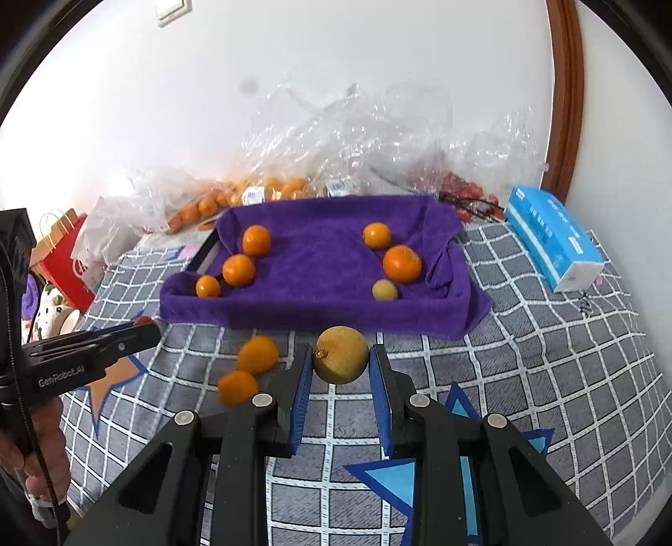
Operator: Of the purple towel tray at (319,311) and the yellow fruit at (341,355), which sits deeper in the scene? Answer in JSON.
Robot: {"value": "purple towel tray"}
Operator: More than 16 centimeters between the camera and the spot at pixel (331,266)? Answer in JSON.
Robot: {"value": true}
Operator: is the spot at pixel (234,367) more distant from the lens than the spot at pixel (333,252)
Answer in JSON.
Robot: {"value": false}
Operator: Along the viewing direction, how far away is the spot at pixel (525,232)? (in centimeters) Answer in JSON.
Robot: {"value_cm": 28}
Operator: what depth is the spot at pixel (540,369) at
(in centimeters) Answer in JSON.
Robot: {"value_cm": 18}
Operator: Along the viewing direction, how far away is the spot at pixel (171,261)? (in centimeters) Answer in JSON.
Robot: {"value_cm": 37}
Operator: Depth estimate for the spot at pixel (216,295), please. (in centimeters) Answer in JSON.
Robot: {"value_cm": 28}
